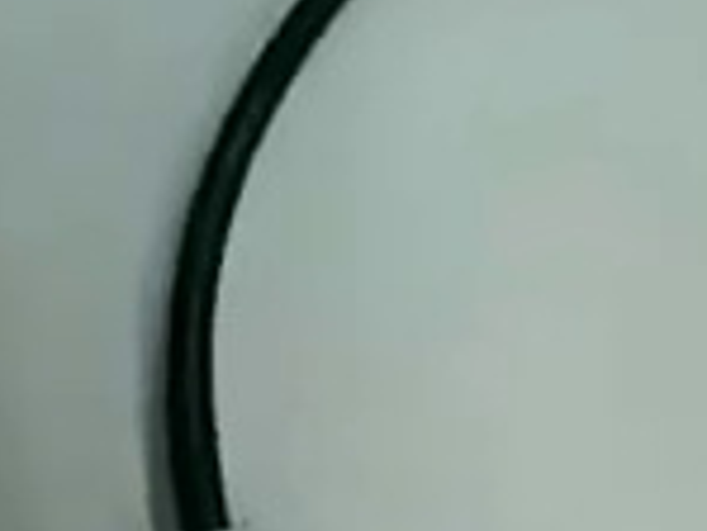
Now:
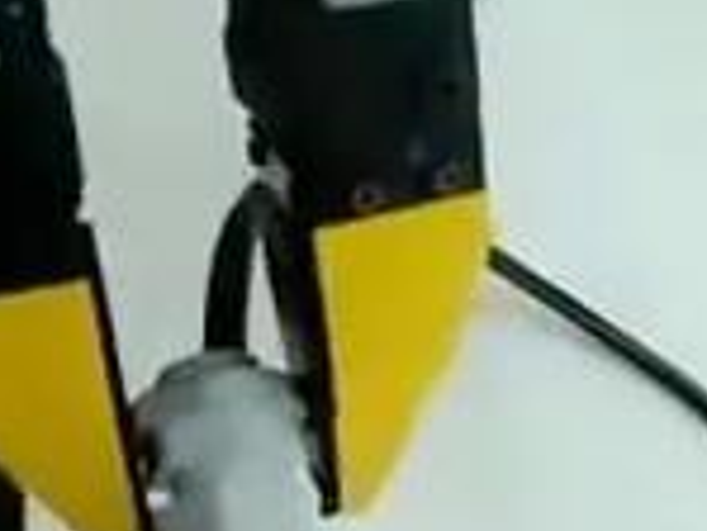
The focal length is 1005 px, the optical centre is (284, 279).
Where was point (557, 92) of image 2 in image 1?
out of view
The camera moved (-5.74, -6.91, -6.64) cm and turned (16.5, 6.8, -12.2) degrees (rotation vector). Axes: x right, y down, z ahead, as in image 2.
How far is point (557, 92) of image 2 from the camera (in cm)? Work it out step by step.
Same point in image 1: out of view, so can't triangulate
Depth ≈ 34.3 cm
